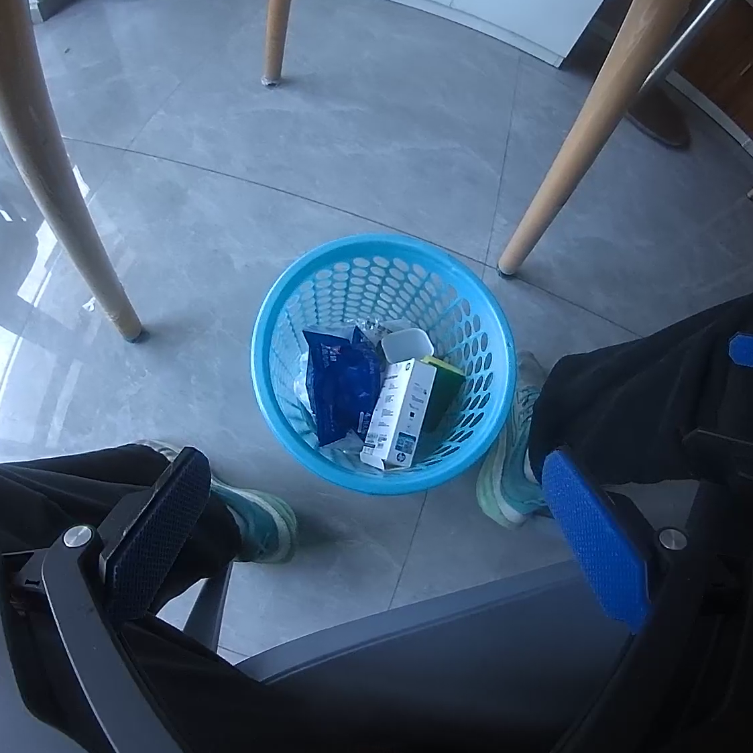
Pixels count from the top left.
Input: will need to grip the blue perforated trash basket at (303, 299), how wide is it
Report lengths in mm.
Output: 275
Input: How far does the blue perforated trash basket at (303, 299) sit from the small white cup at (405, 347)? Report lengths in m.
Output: 0.159
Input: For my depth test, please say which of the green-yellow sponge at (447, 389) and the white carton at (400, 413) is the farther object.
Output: green-yellow sponge
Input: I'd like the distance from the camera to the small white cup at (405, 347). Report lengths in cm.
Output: 54.7
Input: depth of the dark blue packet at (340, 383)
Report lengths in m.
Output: 0.496
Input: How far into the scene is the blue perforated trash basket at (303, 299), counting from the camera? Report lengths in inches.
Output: 18.1
